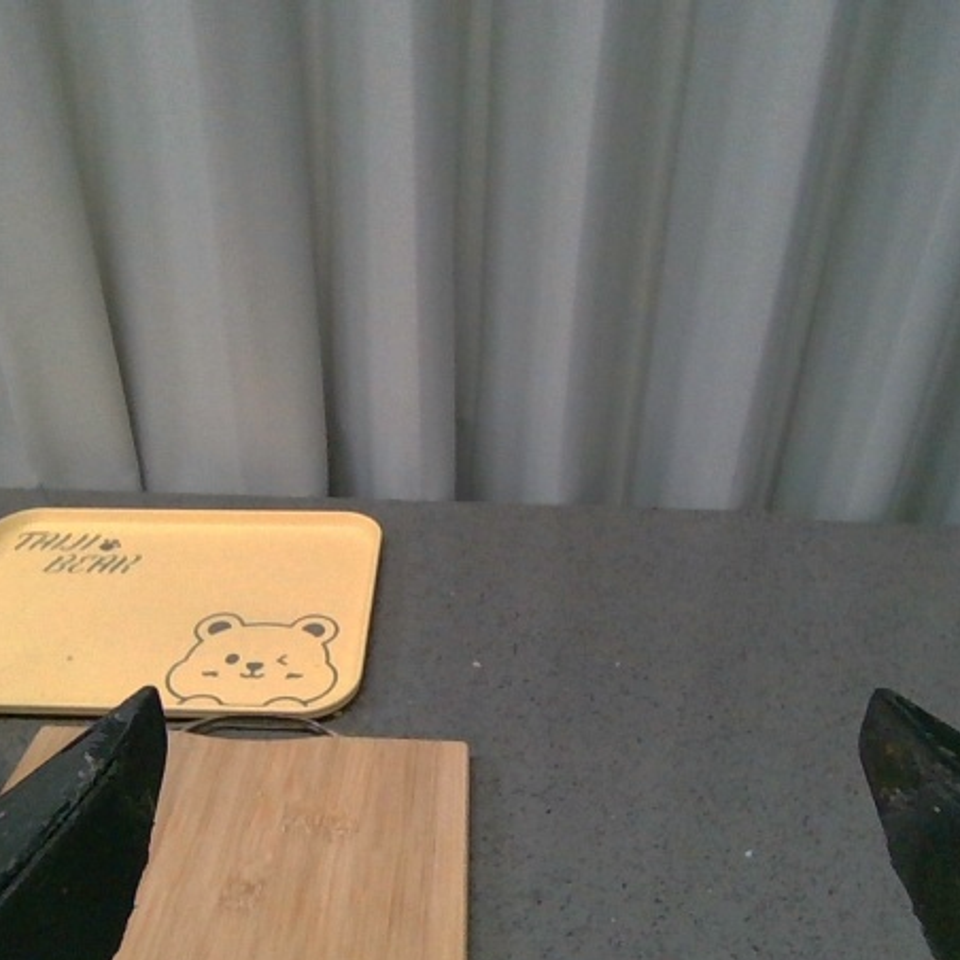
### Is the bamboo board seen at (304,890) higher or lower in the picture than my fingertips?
lower

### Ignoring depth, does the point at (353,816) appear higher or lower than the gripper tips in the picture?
lower

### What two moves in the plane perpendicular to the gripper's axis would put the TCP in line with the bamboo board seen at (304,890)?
6.3 cm left and 26.2 cm down

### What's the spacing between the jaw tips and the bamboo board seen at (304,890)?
31.7 cm

